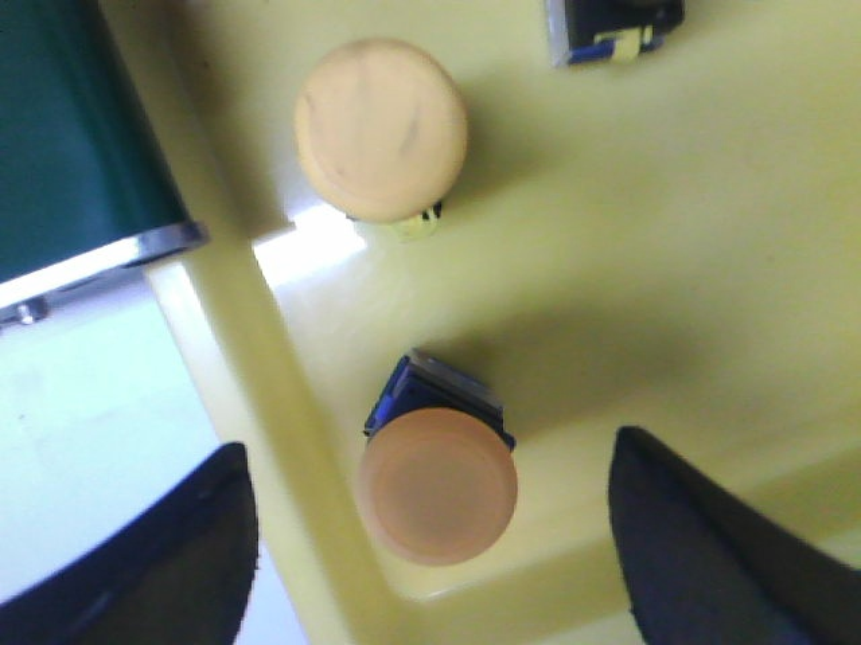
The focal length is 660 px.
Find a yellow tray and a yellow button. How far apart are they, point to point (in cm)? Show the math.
Yellow tray: pixel (641, 258), depth: about 22.3 cm
Yellow button: pixel (381, 113), depth: about 14.4 cm
Offset in the image plane: about 8.6 cm
Depth offset = 22.3 - 14.4 = 7.9 cm
Straight-line distance = sqrt(offset in the image plane^2 + depth offset^2) = sqrt(8.6^2 + 7.9^2) = 11.7 cm
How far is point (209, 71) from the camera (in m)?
0.215
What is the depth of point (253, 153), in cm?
21.9
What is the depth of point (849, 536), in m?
0.208
